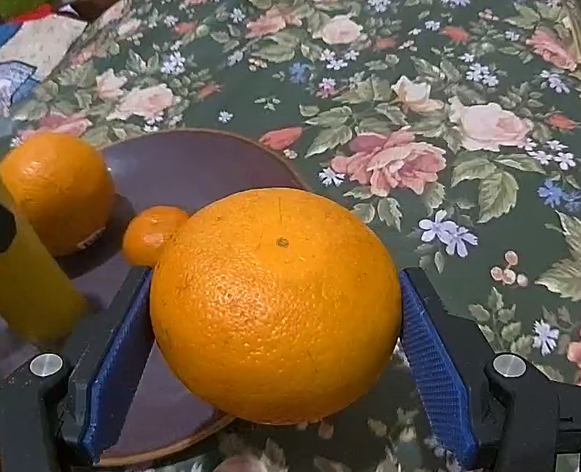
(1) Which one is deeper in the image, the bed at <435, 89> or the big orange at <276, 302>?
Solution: the bed
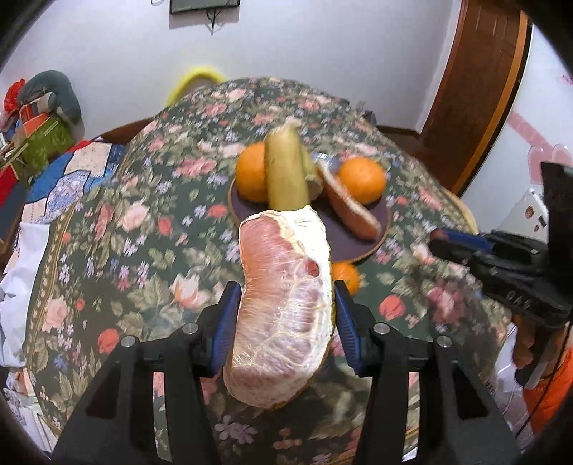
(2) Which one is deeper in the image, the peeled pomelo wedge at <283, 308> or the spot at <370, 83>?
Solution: the spot at <370, 83>
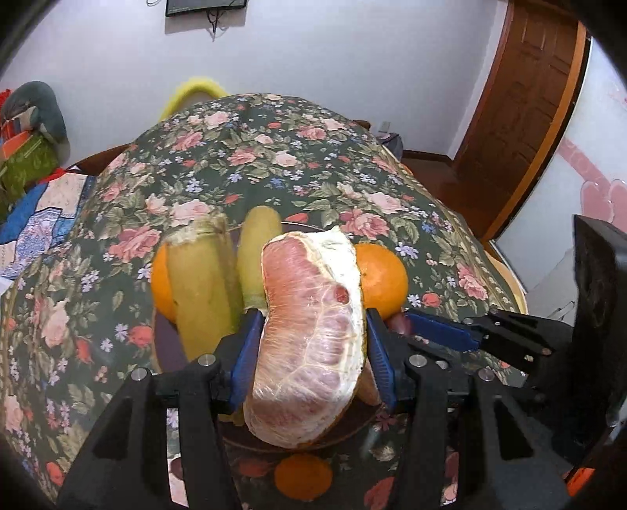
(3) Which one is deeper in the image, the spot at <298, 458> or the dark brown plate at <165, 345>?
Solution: the dark brown plate at <165, 345>
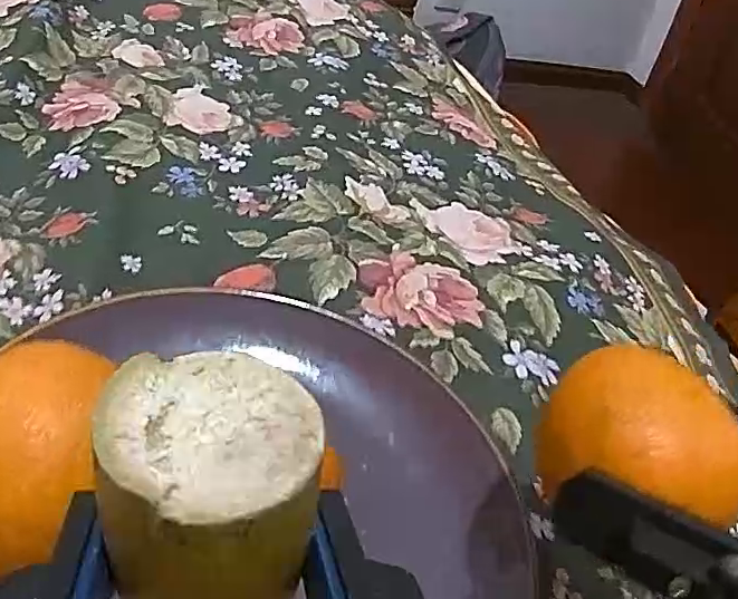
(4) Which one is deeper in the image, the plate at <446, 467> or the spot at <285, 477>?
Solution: the plate at <446, 467>
